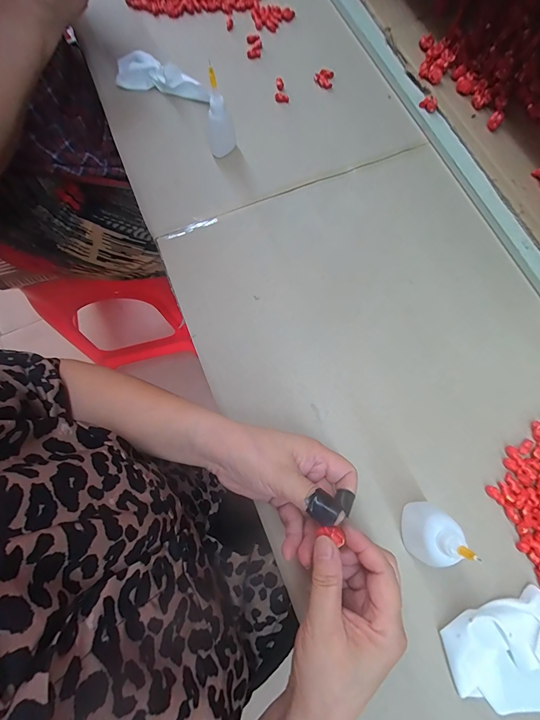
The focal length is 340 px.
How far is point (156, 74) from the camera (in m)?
0.425
